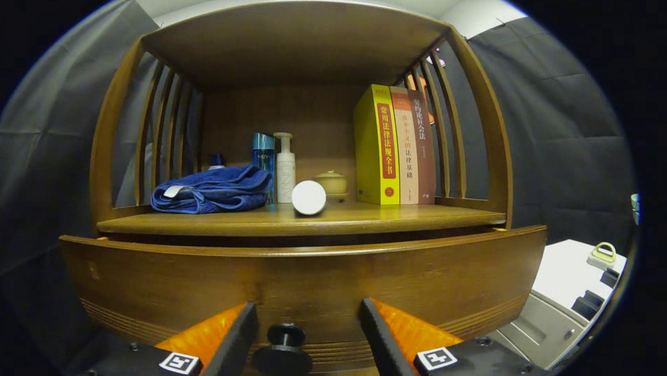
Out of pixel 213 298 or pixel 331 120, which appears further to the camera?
pixel 331 120

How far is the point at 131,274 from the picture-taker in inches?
4.78

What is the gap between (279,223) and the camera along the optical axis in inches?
8.33

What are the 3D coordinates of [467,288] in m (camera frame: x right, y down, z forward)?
(0.127, 0.098, 0.161)

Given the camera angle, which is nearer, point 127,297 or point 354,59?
point 127,297

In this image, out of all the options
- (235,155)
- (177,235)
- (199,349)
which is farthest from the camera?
(235,155)

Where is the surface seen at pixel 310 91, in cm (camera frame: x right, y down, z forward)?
(-5.5, -30.5, 57.2)

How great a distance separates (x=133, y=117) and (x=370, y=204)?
3.379ft

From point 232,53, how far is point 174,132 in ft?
0.774

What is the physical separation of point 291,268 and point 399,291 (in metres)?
0.085

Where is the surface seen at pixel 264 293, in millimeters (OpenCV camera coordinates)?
(-47, 84, 136)

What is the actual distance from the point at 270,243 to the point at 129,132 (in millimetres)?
960

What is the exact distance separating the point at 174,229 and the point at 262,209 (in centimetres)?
17.1

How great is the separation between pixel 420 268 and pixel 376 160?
31.3 centimetres

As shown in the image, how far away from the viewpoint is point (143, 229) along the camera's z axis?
0.184m

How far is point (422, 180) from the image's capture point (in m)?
0.429

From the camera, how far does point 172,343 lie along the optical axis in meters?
0.064

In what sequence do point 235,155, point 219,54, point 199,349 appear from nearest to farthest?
1. point 199,349
2. point 219,54
3. point 235,155

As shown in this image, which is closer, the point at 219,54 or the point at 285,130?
the point at 219,54

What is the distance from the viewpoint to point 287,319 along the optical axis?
138mm

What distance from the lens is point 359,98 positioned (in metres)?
0.584

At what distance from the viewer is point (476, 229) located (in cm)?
24.3

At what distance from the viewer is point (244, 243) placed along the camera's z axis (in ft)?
0.664
